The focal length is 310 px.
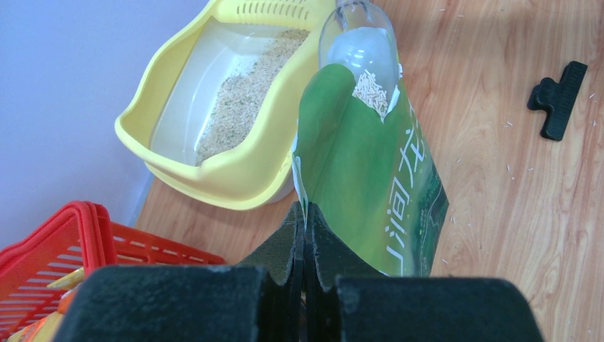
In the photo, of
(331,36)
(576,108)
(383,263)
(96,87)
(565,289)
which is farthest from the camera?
(96,87)

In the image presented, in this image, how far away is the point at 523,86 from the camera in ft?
1.259

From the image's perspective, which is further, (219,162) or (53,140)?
(53,140)

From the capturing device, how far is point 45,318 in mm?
360

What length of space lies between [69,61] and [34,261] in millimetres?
318

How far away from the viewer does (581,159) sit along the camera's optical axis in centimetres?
33.8

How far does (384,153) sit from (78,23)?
52.8 cm

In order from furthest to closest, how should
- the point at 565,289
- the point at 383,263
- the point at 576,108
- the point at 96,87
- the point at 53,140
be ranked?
the point at 96,87 → the point at 53,140 → the point at 576,108 → the point at 565,289 → the point at 383,263

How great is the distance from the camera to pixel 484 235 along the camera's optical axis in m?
0.354

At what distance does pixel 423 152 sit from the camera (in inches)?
9.68

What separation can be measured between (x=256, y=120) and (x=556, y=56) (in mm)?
382

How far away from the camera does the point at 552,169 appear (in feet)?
1.134

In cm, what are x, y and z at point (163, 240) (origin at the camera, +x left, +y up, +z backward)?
(16.5, -8.3, -36.7)

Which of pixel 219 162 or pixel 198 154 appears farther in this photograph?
pixel 198 154

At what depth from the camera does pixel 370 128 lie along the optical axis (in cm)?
19.1

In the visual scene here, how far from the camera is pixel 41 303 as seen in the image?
372 mm

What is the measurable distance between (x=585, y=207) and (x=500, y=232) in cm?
8.8

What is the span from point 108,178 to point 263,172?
363 millimetres

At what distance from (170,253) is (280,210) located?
166 millimetres

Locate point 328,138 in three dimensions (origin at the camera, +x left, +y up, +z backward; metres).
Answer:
(-0.013, 0.017, -0.160)

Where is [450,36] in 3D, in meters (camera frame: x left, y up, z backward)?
(-0.217, 0.196, -0.444)

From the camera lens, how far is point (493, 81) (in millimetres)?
401
